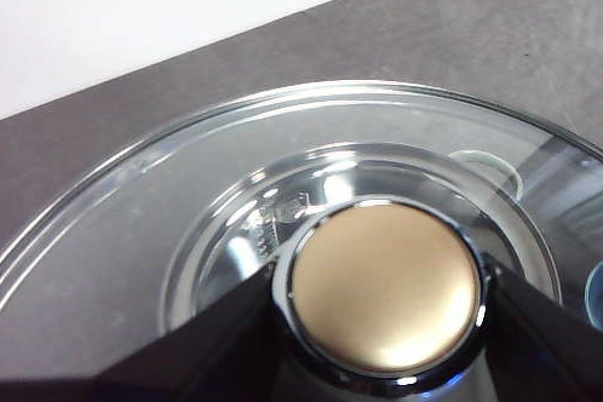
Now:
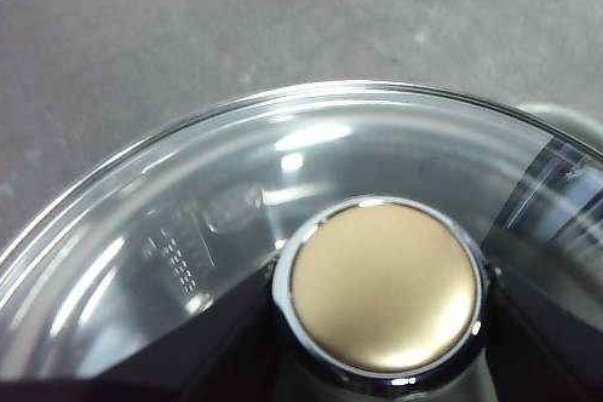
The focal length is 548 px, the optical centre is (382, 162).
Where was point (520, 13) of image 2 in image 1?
[492, 88]
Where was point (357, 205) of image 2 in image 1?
moved
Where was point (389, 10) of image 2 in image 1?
hidden
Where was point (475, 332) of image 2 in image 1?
moved
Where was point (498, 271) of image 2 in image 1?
on the gripper
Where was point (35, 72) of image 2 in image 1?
[147, 129]
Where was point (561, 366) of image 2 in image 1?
on the gripper
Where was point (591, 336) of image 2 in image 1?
on the gripper
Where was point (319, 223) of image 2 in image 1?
moved
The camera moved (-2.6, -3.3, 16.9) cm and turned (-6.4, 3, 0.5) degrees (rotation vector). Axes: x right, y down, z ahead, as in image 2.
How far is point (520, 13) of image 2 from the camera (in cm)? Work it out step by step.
Same point in image 1: (492, 88)
Lens distortion: small
With the camera's turn undone = (492, 88) rotated by (6.4, -3, -0.5) degrees = (464, 25)
Shift in x = 464 - 520 = -56 px
Pixels from centre = 464 - 382 = 82 px
Depth = (focal length * move right - pixels from centre * move ahead) / shift = (548 * (-2.6) - 82 * 16.9) / (-56) = (-1424.8 - 1385.8) / (-56) = -2810.6 / (-56) = 50.2 cm
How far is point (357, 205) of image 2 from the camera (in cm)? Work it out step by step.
Same point in image 1: it moved, so can't triangulate
Depth by eye ~ 11.7 cm
